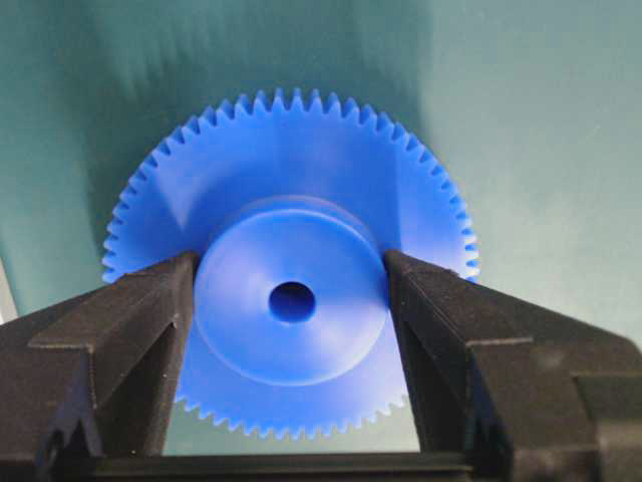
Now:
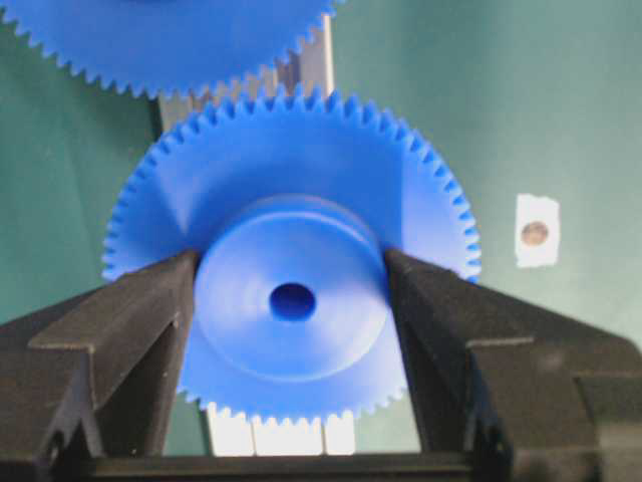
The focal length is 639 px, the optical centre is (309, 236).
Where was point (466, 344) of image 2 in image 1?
on the gripper
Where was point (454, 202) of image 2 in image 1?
moved
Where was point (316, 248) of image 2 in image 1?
moved
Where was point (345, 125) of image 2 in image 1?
moved
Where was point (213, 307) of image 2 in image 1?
moved
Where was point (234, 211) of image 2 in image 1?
moved
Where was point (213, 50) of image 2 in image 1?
out of view
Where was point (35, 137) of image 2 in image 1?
out of view
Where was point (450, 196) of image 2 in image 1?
moved
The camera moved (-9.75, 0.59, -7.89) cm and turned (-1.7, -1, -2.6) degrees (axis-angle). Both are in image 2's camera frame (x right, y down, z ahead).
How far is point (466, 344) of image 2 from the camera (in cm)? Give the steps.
In image 1: it moves with the camera, so can't triangulate
Depth by eye: about 10.2 cm
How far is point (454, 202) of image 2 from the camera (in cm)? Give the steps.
In image 1: it moved, so can't triangulate
Depth by eye: about 16.8 cm
